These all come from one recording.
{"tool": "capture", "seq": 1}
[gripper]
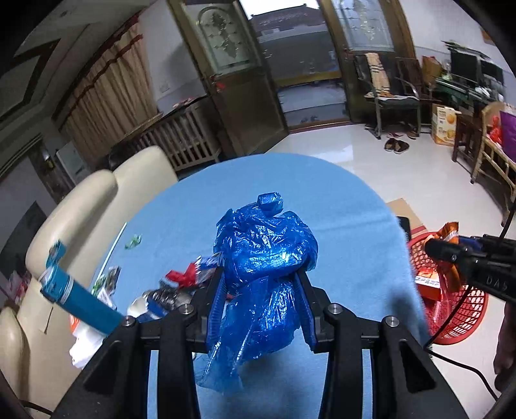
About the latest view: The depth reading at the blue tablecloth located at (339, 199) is 1.4 feet.
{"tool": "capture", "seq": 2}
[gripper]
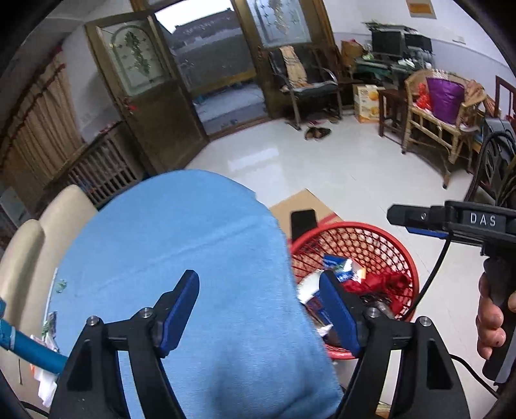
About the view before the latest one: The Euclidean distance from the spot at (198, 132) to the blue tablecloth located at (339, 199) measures 6.4 feet.
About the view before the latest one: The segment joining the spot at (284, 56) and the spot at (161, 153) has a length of 7.0 feet.
